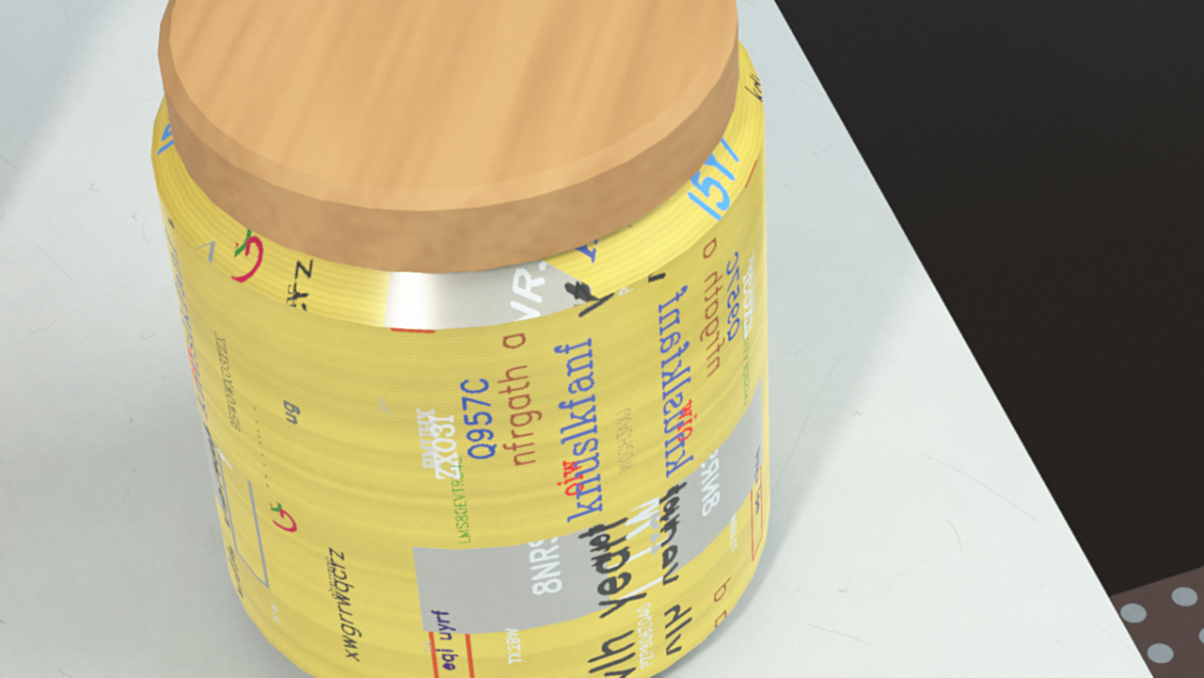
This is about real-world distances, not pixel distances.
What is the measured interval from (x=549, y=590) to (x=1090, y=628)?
9.1 centimetres

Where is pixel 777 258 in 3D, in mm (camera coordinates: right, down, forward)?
(31, -14, 557)

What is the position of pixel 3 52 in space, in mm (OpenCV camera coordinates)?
(-117, -56, 611)

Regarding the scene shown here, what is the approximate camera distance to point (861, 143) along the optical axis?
1.226m

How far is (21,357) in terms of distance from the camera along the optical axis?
0.547 meters

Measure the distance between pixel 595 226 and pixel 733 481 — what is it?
67 mm

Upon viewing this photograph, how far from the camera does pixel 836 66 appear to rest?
47.04 inches

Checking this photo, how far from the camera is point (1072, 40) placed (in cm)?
123.1

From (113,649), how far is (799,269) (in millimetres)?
141

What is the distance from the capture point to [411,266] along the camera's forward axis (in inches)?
16.38

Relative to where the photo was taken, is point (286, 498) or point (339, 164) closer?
point (339, 164)

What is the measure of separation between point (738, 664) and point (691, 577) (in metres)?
0.023

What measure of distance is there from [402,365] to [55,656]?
105 mm

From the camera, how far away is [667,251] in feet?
1.399

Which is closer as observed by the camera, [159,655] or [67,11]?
[159,655]

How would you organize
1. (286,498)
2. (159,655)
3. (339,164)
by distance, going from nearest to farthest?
(339,164) < (286,498) < (159,655)

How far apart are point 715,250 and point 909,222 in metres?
0.838

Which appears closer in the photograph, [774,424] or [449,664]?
[449,664]

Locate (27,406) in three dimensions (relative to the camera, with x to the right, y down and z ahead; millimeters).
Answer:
(-99, 12, 538)

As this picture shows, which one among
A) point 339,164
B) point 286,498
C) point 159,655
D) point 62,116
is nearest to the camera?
point 339,164

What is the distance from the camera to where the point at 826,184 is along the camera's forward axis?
0.571m

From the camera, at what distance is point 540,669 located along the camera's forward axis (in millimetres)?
468

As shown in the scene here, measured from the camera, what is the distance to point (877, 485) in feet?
1.690
